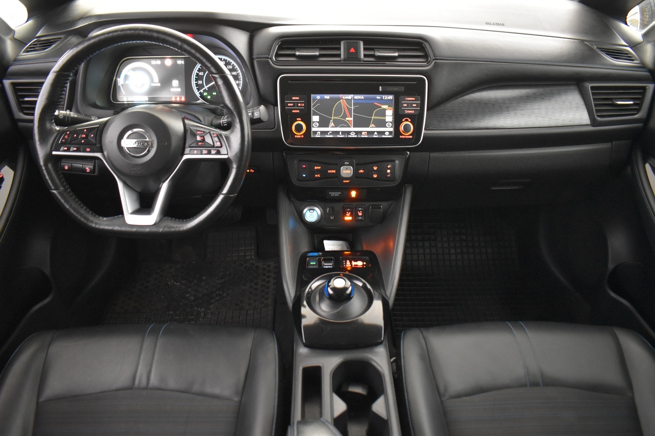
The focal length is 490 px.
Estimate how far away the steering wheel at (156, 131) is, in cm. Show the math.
Edges: (34, 129), (250, 129)
Physical span ≈ 38.1 cm
Apparent span = 250 - 34 = 216 px
Distance = focal length * physical span / apparent span = 490 * 38.1 / 216 = 86.4 cm
